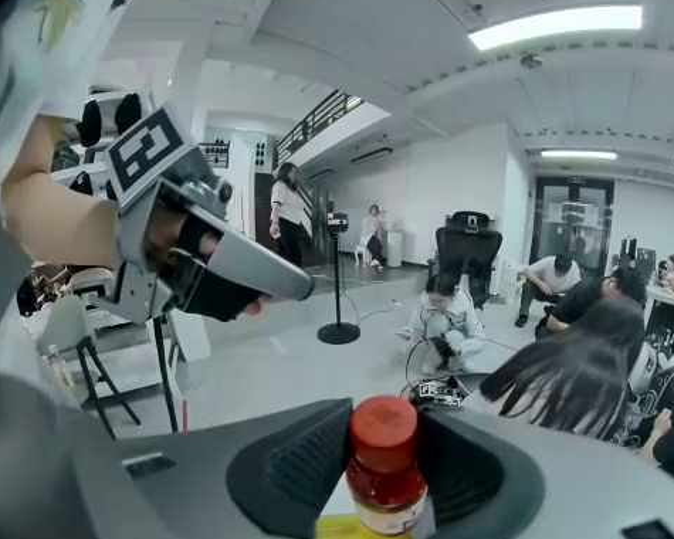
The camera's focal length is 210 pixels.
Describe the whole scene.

A wide-angle view from a gripper shows a bright, white-walled indoor workspace with a staircase railing and ceiling lights. Several people are crouching or sitting on the right, while others are standing and sitting farther back. A small red-lidded container is held between the gripper's jaws, and another handheld device with a black-and-white marker is on the left.

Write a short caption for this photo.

Gripper holding a red-lidded jar in a busy workspace

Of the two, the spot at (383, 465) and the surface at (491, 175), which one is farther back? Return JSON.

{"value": "surface at (491, 175)"}

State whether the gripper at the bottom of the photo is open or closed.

The gripper is closed around an object, with its two dark jaws holding it from either side.

